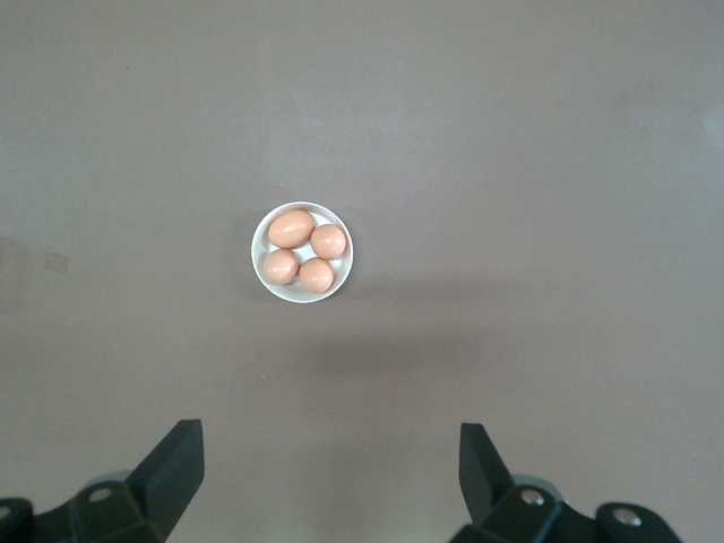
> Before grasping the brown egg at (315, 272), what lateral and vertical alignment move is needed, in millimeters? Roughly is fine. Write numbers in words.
Left: forty-four millimetres, up: twenty millimetres
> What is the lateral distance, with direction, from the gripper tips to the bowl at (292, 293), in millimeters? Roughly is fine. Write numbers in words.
Left: seventy-three millimetres
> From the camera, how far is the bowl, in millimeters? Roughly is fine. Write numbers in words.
Five hundred twenty-eight millimetres
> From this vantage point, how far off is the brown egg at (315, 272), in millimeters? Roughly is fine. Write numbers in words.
Five hundred fourteen millimetres
